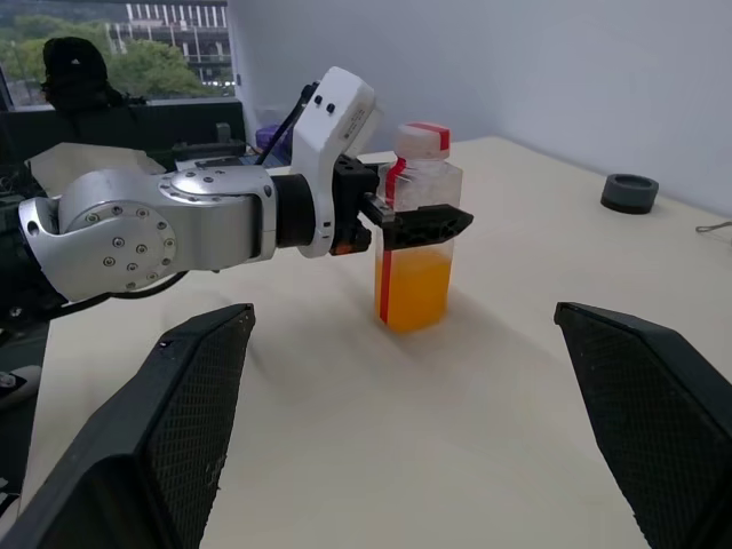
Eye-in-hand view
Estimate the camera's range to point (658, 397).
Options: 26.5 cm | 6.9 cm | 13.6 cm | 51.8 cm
6.9 cm
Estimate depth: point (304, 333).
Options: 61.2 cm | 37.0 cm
37.0 cm
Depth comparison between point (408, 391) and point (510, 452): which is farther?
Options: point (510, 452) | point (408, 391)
point (408, 391)
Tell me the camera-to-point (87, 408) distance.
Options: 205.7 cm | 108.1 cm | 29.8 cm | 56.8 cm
29.8 cm
